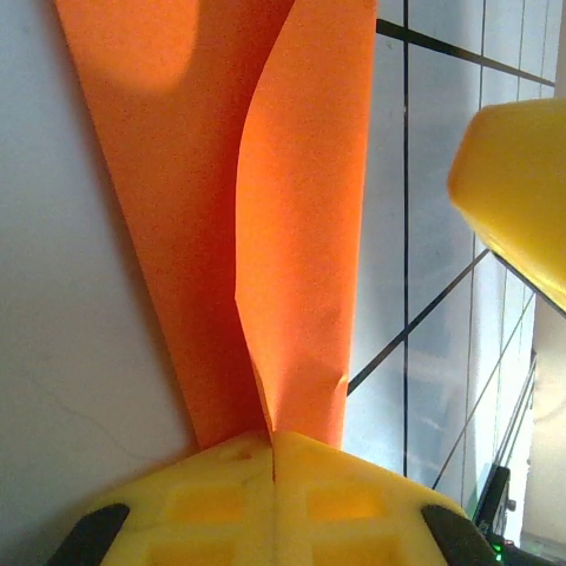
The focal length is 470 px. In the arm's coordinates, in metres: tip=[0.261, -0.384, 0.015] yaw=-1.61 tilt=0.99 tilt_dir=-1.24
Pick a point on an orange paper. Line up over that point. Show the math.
Orange paper: at (228, 106)
Spot straight below the gripper: (238, 444)
Gap right in the picture ≈ -0.007 m
Gap up in the picture ≈ 0.066 m
Picture right, in the arm's axes = (cos(yaw), sin(yaw)) = (cos(-1.61), sin(-1.61)) = (-0.039, -0.999)
Picture up, in the arm's axes = (-sin(yaw), cos(yaw)) = (0.999, -0.039)
Move = gap right * picture right + gap up * picture up = -0.007 * (-0.039, -0.999) + 0.066 * (0.999, -0.039) = (0.066, 0.004) m
Goal = tip + move = (0.261, -0.384) + (0.066, 0.004) = (0.327, -0.380) m
Length of the move = sqrt(0.066^2 + 0.004^2) = 0.066 m
Lined up to begin with (within 0.02 m)? 0.066 >= 0.02, so no
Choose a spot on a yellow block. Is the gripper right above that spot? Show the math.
Yellow block: at (544, 177)
Spot straight below the gripper: (238, 444)
Gap right in the picture ≈ 0.007 m
Gap up in the picture ≈ 0.052 m
Picture right, in the arm's axes = (cos(yaw), sin(yaw)) = (cos(-1.61), sin(-1.61)) = (-0.039, -0.999)
Picture up, in the arm's axes = (-sin(yaw), cos(yaw)) = (0.999, -0.039)
Move = gap right * picture right + gap up * picture up = 0.007 * (-0.039, -0.999) + 0.052 * (0.999, -0.039) = (0.052, -0.009) m
Goal = tip + move = (0.261, -0.384) + (0.052, -0.009) = (0.313, -0.393) m
Length of the move = sqrt(0.052^2 + (-0.009)^2) = 0.053 m
Lined up (within 0.02 m)? 0.053 >= 0.02, so no
